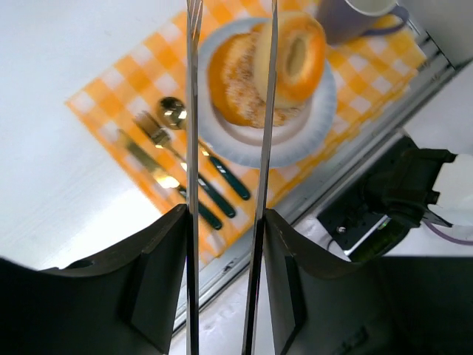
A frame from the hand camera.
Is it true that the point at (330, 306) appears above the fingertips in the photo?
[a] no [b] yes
[a]
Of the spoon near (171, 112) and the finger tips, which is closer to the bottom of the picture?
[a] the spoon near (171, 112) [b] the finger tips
[b]
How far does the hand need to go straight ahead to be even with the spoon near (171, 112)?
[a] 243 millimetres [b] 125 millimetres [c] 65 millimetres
[a]
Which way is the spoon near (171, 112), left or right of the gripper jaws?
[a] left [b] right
[a]
